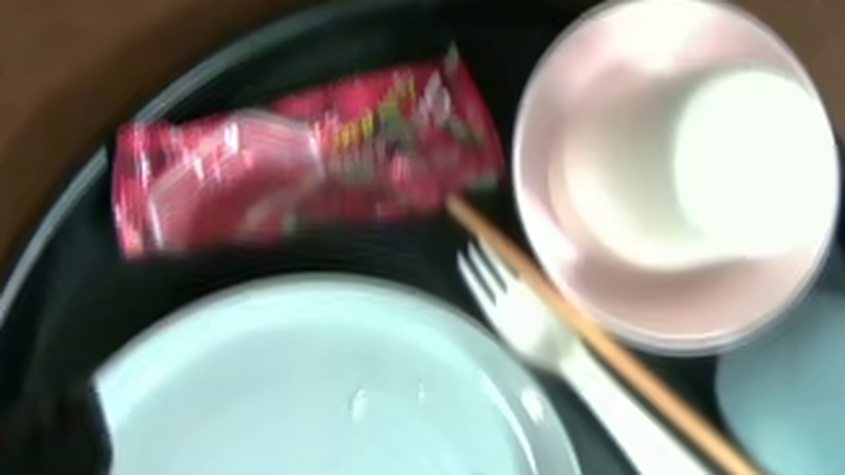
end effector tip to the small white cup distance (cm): 17.3
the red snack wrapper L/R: left
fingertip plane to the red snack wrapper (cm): 18.4
